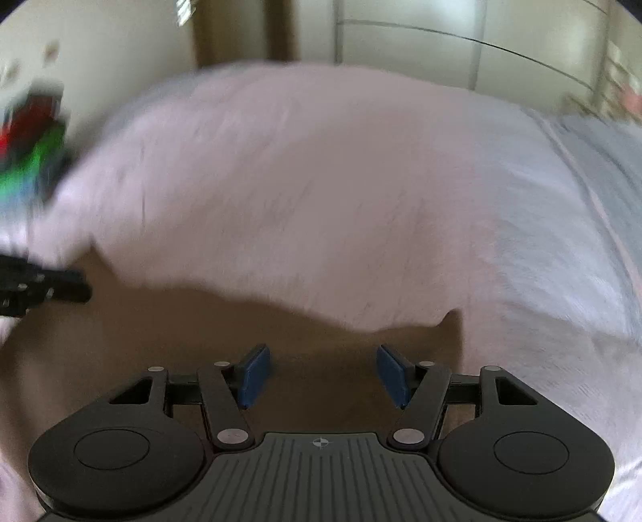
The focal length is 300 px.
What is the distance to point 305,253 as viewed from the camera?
28.8cm

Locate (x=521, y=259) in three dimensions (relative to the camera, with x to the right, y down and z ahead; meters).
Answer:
(0.232, -0.024, 0.279)

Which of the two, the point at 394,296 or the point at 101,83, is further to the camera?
the point at 101,83

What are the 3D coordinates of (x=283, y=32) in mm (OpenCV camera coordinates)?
(-344, -2684, 2401)

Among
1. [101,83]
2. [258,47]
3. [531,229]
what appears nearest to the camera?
[531,229]

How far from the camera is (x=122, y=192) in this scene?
394mm

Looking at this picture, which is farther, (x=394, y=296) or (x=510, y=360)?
(x=394, y=296)

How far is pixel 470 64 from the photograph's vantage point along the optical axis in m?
1.24

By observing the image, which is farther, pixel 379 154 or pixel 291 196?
pixel 379 154

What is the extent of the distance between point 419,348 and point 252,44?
11.081 feet

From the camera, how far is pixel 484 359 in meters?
0.20

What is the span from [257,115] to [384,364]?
1.943 ft

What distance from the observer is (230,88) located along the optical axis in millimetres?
739

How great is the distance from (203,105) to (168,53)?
1640 millimetres

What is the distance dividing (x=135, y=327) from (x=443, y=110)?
74.0 centimetres

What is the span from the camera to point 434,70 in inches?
53.84

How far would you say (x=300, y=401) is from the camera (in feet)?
0.51

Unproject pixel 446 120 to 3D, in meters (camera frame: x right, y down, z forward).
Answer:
(0.284, -0.346, 0.537)

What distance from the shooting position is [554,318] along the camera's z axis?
0.743 ft

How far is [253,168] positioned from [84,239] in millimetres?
265

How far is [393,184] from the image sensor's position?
1.193 ft

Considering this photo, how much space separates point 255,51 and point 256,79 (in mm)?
2399

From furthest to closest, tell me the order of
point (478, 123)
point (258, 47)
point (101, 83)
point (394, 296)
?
1. point (258, 47)
2. point (101, 83)
3. point (478, 123)
4. point (394, 296)
